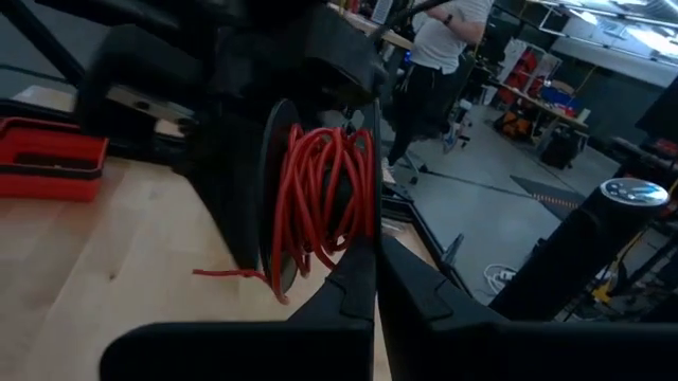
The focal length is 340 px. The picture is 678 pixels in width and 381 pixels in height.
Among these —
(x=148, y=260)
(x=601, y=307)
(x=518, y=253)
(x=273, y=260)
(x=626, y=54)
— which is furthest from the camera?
(x=626, y=54)

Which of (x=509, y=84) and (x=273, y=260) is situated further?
(x=509, y=84)

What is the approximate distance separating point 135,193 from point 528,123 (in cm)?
573.8

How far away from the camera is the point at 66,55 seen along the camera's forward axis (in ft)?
1.48

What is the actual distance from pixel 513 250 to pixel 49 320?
286.6cm

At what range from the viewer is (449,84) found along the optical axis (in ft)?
8.74

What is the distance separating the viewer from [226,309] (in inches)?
15.16

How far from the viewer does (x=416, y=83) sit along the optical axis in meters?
2.59

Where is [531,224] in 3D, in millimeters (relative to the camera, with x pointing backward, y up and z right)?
(-3232, -309, 1786)

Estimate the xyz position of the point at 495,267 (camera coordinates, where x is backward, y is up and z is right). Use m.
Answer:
(-2.353, -0.515, 1.052)

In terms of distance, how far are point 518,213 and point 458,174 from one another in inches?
27.32

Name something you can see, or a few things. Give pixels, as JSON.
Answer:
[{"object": "red cord", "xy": [323, 196]}]

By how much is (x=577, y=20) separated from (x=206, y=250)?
6000mm

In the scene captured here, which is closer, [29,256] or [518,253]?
[29,256]

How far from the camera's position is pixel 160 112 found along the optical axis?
0.17 metres

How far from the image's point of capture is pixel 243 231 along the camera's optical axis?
0.18 meters

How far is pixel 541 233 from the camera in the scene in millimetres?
3154

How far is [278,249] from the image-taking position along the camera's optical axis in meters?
0.12
